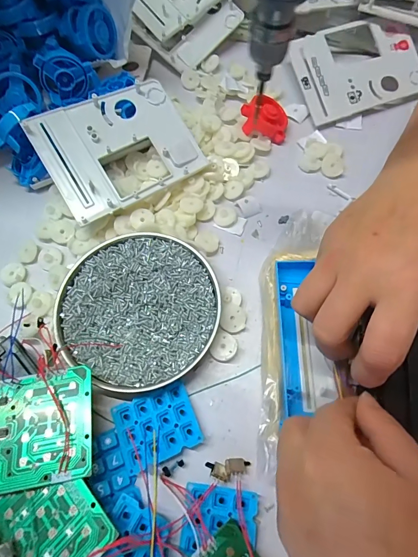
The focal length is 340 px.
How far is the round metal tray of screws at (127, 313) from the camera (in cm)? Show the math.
Edges: (53, 313), (220, 313)
Actual span ≈ 14.4 cm
Span in the image = 220 − 53 = 167 px
Depth = focal length × actual span / span in the image = 340 × 14.4 / 167 = 29.3 cm
